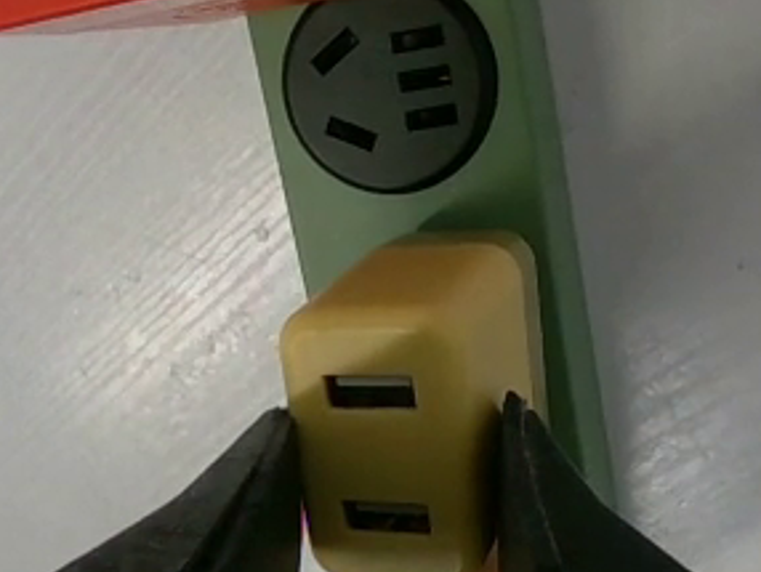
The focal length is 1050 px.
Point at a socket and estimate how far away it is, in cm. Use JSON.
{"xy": [392, 81], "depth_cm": 17.1}
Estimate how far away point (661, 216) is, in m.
0.197
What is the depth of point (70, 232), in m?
0.226
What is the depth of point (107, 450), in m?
0.240
